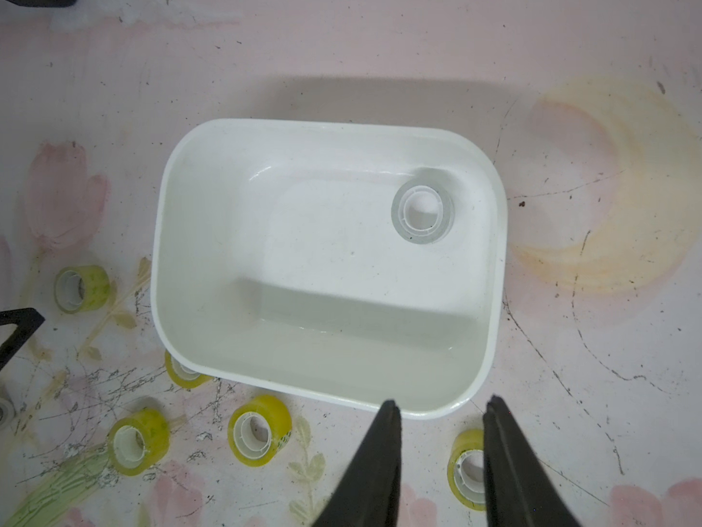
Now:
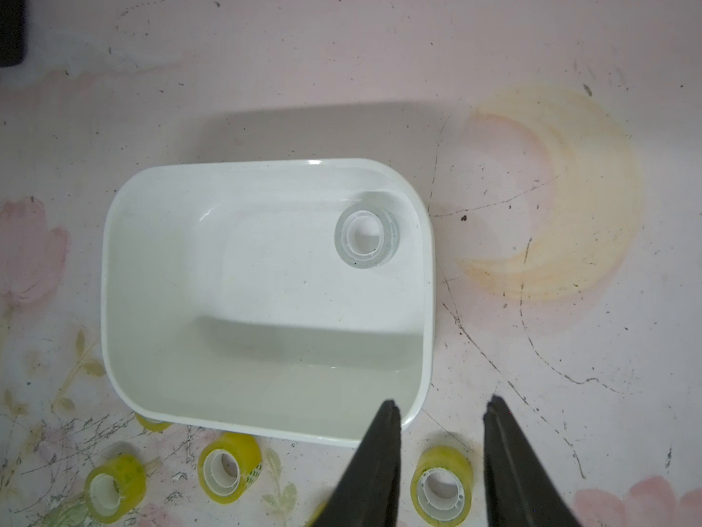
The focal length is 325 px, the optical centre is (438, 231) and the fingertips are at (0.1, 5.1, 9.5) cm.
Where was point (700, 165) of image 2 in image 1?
out of view
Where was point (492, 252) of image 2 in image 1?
[548, 241]
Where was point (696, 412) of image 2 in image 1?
out of view
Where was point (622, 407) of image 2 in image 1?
[668, 407]
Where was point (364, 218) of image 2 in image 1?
[421, 193]
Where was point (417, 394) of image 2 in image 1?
[476, 376]
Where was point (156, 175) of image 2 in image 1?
[221, 128]
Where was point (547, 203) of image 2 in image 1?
[609, 197]
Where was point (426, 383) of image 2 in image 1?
[487, 365]
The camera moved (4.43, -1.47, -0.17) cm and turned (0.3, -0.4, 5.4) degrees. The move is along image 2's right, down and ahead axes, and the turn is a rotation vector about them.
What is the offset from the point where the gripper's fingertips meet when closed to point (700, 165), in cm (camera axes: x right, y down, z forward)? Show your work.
In image 1: out of view, so can't triangulate
Depth by eye: about 22.2 cm
Right of the camera: about 18.0 cm
Down from the camera: about -4.2 cm
Offset = (right, down, depth) - fingertips = (18.0, -4.2, 22.2) - (0.1, 5.1, 9.5) = (17.9, -9.3, 12.7) cm
Would the fingertips close on that exact spot? no
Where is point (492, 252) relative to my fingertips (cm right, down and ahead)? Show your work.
In image 1: (548, 241)
Lens distortion: small
Corrected for the turn = (548, 241) rotated by (-0.3, 0.4, -5.4) degrees = (551, 232)
Shift in x = 551 - 492 = 59 px
Pixels from centre = 551 - 438 = 113 px
Depth = (focal length * move right - pixels from centre * move ahead) / shift = (325 * 4.43 - 113 * (-0.17)) / 59 = (1439.75 - (-19.21)) / 59 = 1458.96 / 59 = 24.7 cm
Right of the camera = (x - centre x) * depth / focal length = (492 - 438) * 24.7 / 325 = 4.1 cm
Down from the camera = (y - centre y) * depth / focal length = (252 - 231) * 24.7 / 325 = 1.6 cm
Offset = (right, down, depth) - fingertips = (4.1, 1.6, 24.7) - (0.1, 5.1, 9.5) = (4.0, -3.5, 15.2) cm
Would the fingertips close on that exact spot? no
